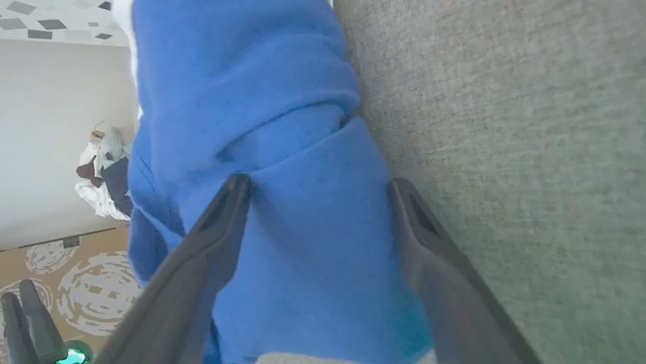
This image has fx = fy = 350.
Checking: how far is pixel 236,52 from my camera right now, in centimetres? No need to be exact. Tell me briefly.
The distance between the lens and pixel 236,52 is 10 cm.
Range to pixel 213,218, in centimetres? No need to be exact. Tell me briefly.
Pixel 213,218 sits 9 cm from the camera.
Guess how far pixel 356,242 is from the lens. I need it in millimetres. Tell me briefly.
Pixel 356,242 appears at a camera distance of 101 mm.
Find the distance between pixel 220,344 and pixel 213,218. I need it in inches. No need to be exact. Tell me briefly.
The actual distance between pixel 220,344 and pixel 213,218 is close to 3 in.
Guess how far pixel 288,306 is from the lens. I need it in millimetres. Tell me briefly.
In camera coordinates, pixel 288,306 has a depth of 107 mm.
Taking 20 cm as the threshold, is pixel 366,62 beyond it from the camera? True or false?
false
